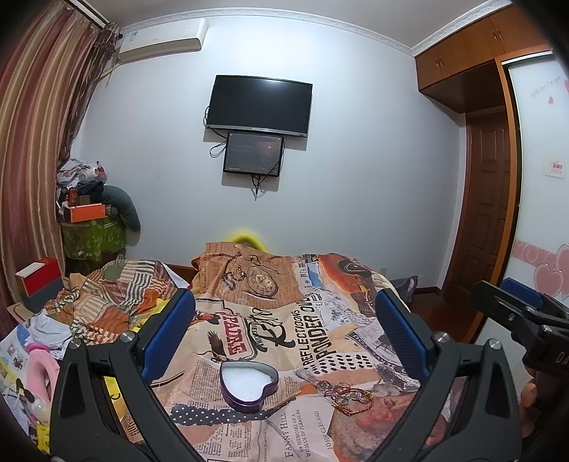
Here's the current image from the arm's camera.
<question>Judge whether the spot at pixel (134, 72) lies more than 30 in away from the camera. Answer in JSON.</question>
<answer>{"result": true}</answer>
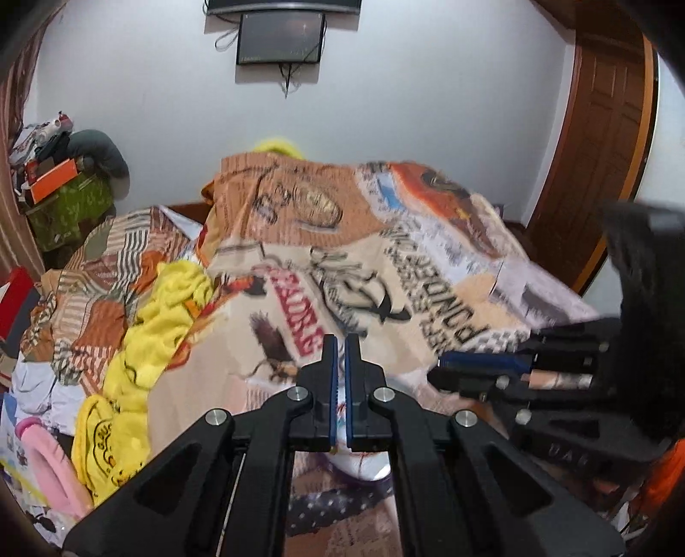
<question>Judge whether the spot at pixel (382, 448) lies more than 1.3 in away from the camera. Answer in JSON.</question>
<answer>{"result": true}</answer>
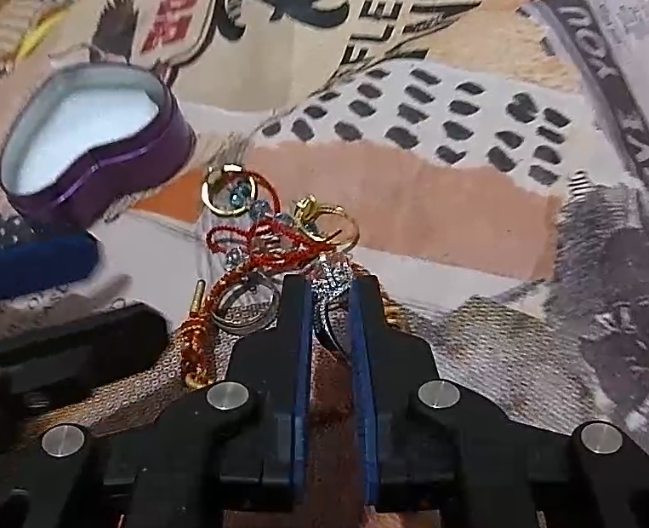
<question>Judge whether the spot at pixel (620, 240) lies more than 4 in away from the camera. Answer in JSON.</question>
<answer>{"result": true}</answer>
